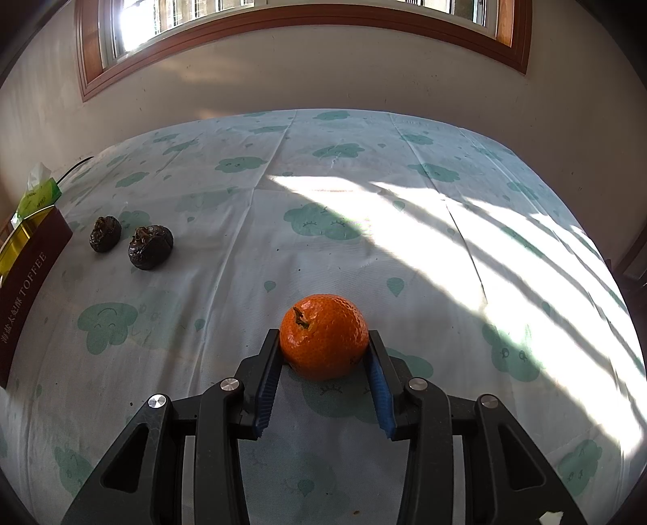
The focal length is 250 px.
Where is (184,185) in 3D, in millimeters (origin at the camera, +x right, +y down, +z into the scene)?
(-155, -100, 238)

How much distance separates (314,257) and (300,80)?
61.0cm

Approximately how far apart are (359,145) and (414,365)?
0.922 ft

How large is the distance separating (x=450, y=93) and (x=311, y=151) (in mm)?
536

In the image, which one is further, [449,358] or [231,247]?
[231,247]

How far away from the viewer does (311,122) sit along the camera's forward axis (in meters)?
0.368

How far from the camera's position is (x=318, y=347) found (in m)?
0.095

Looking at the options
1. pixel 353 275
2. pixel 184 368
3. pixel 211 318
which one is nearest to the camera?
pixel 184 368

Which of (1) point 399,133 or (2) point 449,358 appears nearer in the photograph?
(2) point 449,358

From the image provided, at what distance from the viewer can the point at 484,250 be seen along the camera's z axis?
0.572ft

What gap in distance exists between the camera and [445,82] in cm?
45.4

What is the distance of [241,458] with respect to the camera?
0.088m

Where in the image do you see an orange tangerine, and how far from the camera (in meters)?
(324, 337), 0.095 meters

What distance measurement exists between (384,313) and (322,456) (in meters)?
0.085

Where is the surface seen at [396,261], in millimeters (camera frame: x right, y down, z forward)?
(51, -9, 165)

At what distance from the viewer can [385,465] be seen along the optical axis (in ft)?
0.284

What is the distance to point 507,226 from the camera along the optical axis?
19.8 centimetres

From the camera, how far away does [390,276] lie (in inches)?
6.17
